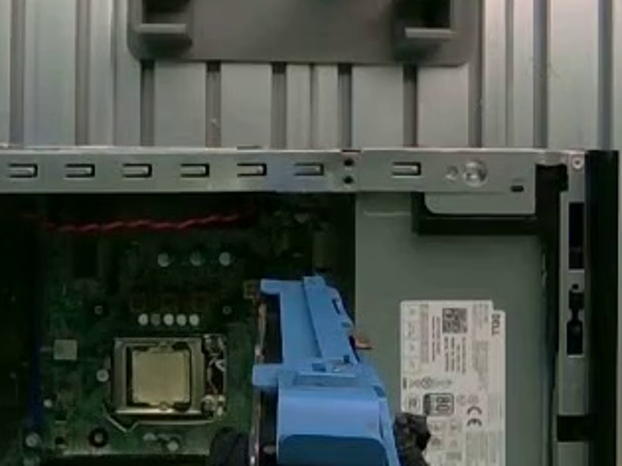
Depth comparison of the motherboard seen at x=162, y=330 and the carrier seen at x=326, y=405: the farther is the motherboard.
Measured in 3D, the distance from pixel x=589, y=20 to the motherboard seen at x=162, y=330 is 12.4 in.
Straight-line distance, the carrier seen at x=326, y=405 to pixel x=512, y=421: 8.4 in.
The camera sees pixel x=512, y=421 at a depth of 12.9 in.
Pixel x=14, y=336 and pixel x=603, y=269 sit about 11.5 in from each other.
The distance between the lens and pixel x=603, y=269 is 12.4 in.
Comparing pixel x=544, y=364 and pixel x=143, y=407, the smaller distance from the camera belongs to pixel x=544, y=364.
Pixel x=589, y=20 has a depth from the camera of 18.6 in.
